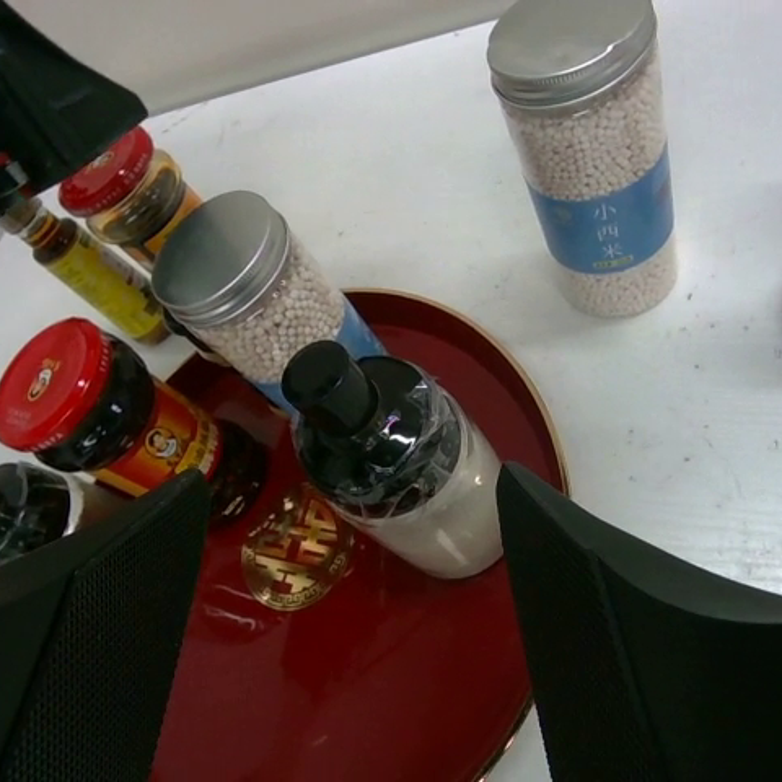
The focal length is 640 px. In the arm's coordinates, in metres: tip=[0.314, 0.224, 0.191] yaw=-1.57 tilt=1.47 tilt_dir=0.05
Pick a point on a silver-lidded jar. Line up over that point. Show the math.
Silver-lidded jar: pixel (574, 64)
Spot straight below the gripper: (537, 632)
Error right in the image ≈ 0.075 m
Error up in the image ≈ 0.143 m
Image right, in the arm's axes = (cos(yaw), sin(yaw)) = (cos(-1.57), sin(-1.57)) = (0.001, -1.000)
Image up, in the arm's axes = (-sin(yaw), cos(yaw)) = (1.000, 0.001)
Move = error right × image right + error up × image up = 0.075 × (0.001, -1.000) + 0.143 × (1.000, 0.001) = (0.143, -0.075) m
Goal = tip + move = (0.314, 0.224) + (0.143, -0.075) = (0.457, 0.149) m
Length of the move = √(0.143² + (-0.075)²) = 0.161 m
Already lined up (within 0.02 m)? 0.161 ≥ 0.02, so no
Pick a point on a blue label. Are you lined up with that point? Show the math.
Blue label: pixel (606, 235)
Spot straight below the gripper: (537, 632)
Error right in the image ≈ 0.071 m
Error up in the image ≈ 0.142 m
Image right, in the arm's axes = (cos(yaw), sin(yaw)) = (cos(-1.57), sin(-1.57)) = (0.001, -1.000)
Image up, in the arm's axes = (-sin(yaw), cos(yaw)) = (1.000, 0.001)
Move = error right × image right + error up × image up = 0.071 × (0.001, -1.000) + 0.142 × (1.000, 0.001) = (0.142, -0.071) m
Goal = tip + move = (0.314, 0.224) + (0.142, -0.071) = (0.456, 0.153) m
Length of the move = √(0.142² + (-0.071)²) = 0.159 m
Lined up (within 0.02 m)? 0.159 ≥ 0.02, so no
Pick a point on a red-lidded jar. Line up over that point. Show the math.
Red-lidded jar: pixel (79, 403)
Spot straight below the gripper: (537, 632)
Error right in the image ≈ -0.148 m
Error up in the image ≈ 0.082 m
Image right, in the arm's axes = (cos(yaw), sin(yaw)) = (cos(-1.57), sin(-1.57)) = (0.001, -1.000)
Image up, in the arm's axes = (-sin(yaw), cos(yaw)) = (1.000, 0.001)
Move = error right × image right + error up × image up = -0.148 × (0.001, -1.000) + 0.082 × (1.000, 0.001) = (0.082, 0.148) m
Goal = tip + move = (0.314, 0.224) + (0.082, 0.148) = (0.396, 0.372) m
Length of the move = √(0.082² + 0.148²) = 0.169 m
Already lined up (within 0.02 m)? 0.169 ≥ 0.02, so no
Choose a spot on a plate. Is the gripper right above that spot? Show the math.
Plate: pixel (334, 663)
Spot straight below the gripper: (537, 632)
Error right in the image ≈ -0.099 m
Error up in the image ≈ -0.004 m
Image right, in the arm's axes = (cos(yaw), sin(yaw)) = (cos(-1.57), sin(-1.57)) = (0.001, -1.000)
Image up, in the arm's axes = (-sin(yaw), cos(yaw)) = (1.000, 0.001)
Move = error right × image right + error up × image up = -0.099 × (0.001, -1.000) + (-0.004) × (1.000, 0.001) = (-0.004, 0.099) m
Goal = tip + move = (0.314, 0.224) + (-0.004, 0.099) = (0.310, 0.323) m
Length of the move = √((-0.004)² + 0.099²) = 0.099 m
Lined up (within 0.02 m)? 0.099 ≥ 0.02, so no
